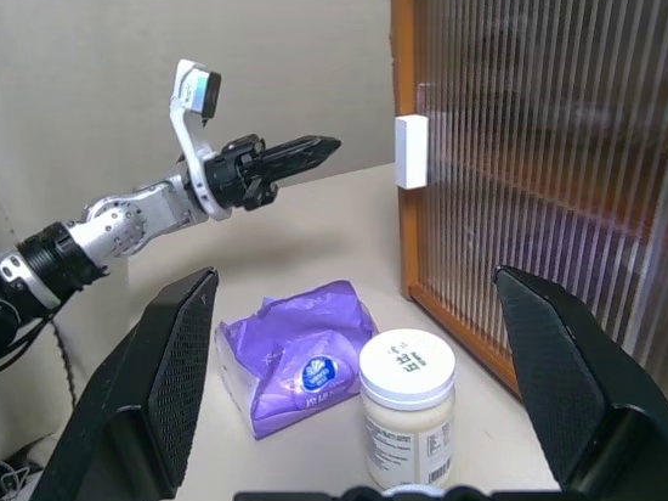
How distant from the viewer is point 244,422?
34.2cm

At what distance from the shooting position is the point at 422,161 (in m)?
0.36

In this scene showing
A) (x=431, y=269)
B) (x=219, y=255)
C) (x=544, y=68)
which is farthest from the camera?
(x=219, y=255)

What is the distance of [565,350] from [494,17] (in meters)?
0.23

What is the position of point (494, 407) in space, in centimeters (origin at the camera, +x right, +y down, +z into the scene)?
(11.2, 10.9, 33.2)

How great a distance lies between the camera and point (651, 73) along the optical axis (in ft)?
0.63

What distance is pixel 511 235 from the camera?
0.29 m

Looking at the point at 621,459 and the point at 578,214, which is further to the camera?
the point at 578,214

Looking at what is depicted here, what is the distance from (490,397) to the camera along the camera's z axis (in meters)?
0.34

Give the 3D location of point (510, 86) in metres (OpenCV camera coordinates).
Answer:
(0.096, -0.089, 0.261)

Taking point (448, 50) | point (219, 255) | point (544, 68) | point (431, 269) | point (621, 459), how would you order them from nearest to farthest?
1. point (621, 459)
2. point (544, 68)
3. point (448, 50)
4. point (431, 269)
5. point (219, 255)

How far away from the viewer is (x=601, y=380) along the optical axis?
7.2 centimetres

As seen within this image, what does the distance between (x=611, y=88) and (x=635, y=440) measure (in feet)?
0.61

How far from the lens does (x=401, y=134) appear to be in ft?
1.16

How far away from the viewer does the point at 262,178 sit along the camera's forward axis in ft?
1.36

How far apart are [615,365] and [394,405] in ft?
0.59

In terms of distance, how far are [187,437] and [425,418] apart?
183 millimetres

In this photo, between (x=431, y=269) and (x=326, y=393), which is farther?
(x=431, y=269)

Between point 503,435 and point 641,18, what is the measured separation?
24.6 centimetres

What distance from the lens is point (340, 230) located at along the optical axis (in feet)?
1.90

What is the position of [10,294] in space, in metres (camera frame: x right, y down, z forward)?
(-0.245, 0.033, 0.348)

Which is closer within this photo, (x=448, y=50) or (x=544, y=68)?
(x=544, y=68)
